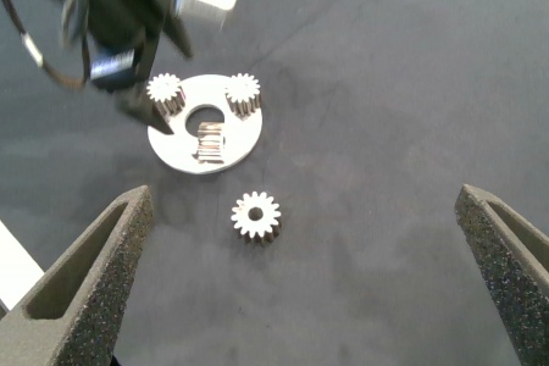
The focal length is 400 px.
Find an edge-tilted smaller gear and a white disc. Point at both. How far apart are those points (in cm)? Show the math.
Edge-tilted smaller gear: at (166, 93), depth ≈ 45.2 cm
White disc: at (173, 147), depth ≈ 46.3 cm
Offset across the image ≈ 6.0 cm
Depth offset = 46.3 - 45.2 = 1.1 cm
Distance = sqrt(offset across the image^2 + depth offset^2) = sqrt(6.0^2 + 1.1^2) = 6.1 cm
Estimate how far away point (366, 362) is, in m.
0.373
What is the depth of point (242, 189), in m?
0.445
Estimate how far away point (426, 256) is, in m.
0.404
